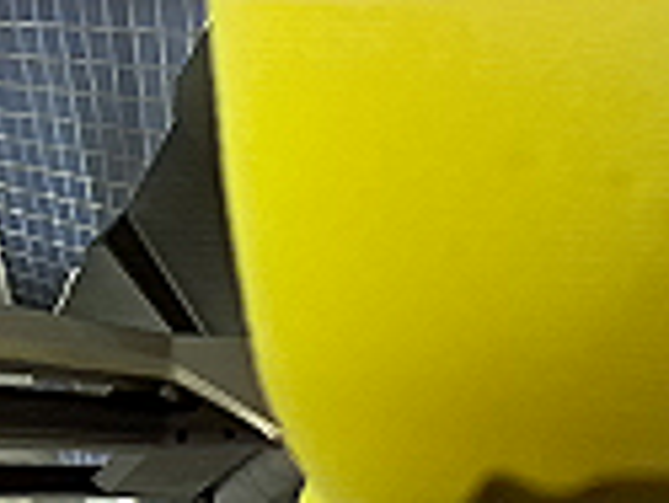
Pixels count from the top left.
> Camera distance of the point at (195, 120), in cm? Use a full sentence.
The point at (195, 120) lies at roughly 45.5 centimetres from the camera.
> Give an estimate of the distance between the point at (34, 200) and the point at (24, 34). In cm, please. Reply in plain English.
Straight-line distance, the point at (34, 200) to the point at (24, 34): 33.0 centimetres.
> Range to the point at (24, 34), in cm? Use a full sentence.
The distance from the camera to the point at (24, 34) is 86.0 centimetres.
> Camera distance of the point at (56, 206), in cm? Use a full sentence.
The distance from the camera to the point at (56, 206) is 99.0 centimetres.
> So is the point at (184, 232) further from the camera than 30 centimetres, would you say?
Yes
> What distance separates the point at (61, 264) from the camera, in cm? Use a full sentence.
The range from the camera to the point at (61, 264) is 105.5 centimetres.
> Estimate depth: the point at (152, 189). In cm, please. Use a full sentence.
The point at (152, 189) lies at roughly 54.1 centimetres from the camera.
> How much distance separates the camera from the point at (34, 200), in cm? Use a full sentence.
The point at (34, 200) has a depth from the camera of 101.1 centimetres.
